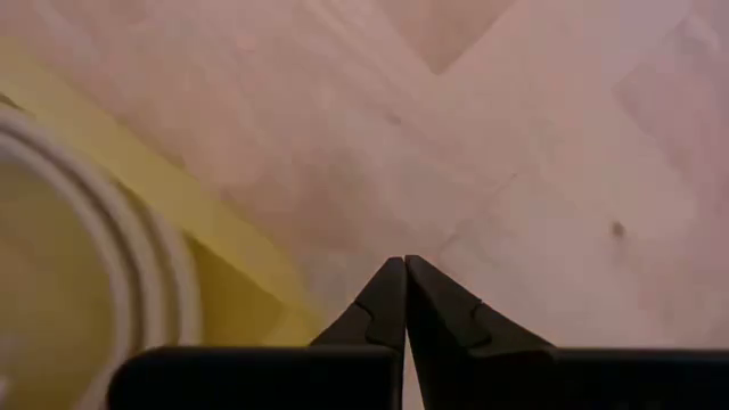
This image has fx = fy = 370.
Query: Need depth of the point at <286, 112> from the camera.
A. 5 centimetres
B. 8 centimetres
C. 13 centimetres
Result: C. 13 centimetres
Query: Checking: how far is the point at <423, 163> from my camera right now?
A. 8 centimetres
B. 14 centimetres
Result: B. 14 centimetres
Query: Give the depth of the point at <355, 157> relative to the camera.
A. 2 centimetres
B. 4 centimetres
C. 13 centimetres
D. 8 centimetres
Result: C. 13 centimetres
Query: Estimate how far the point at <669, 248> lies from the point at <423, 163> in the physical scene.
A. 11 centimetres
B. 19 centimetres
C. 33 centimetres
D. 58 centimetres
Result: A. 11 centimetres
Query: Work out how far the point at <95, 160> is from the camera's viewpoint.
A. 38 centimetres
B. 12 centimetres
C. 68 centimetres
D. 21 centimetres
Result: B. 12 centimetres
